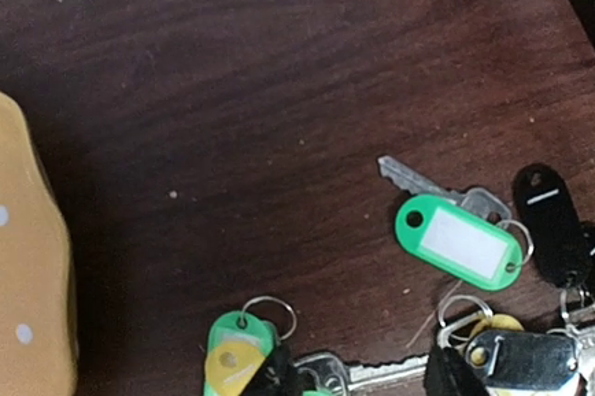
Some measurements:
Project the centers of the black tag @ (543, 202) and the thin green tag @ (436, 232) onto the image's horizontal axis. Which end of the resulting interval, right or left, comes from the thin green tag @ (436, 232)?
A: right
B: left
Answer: B
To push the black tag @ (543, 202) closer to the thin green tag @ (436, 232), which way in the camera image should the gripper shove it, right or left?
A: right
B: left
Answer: B
